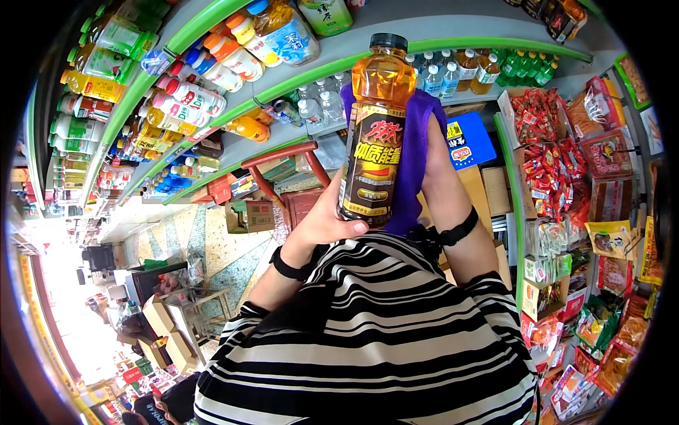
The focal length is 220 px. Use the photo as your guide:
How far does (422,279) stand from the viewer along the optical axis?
0.30 metres

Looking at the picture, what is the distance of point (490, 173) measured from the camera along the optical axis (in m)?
0.81

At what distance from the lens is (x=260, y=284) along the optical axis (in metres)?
0.34

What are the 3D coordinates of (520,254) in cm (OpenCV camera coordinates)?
(74.9, 17.2, 65.1)

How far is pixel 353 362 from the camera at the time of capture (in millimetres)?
172

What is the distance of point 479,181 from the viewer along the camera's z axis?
2.798 ft

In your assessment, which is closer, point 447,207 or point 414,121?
point 414,121

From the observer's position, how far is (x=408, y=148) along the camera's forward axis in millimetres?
212

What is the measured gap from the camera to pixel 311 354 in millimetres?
188

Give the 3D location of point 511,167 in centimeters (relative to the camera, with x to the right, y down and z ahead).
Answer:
(68.1, -17.6, 64.3)

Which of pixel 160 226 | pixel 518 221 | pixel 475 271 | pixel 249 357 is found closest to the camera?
pixel 249 357

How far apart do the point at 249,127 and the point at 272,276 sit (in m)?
0.64

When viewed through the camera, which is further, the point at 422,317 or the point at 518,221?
the point at 518,221

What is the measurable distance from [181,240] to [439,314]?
7.390ft

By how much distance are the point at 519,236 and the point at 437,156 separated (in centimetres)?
76.7

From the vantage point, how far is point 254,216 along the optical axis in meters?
1.25

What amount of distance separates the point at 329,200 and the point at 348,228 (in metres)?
0.05

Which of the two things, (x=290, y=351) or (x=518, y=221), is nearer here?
(x=290, y=351)

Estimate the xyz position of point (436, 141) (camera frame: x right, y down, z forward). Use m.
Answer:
(0.107, -0.078, 0.213)

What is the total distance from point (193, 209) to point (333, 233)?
191.0 centimetres

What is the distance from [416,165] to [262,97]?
1.520 feet

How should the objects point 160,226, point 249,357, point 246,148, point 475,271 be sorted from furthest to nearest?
point 160,226, point 246,148, point 475,271, point 249,357

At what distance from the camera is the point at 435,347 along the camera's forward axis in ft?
0.56
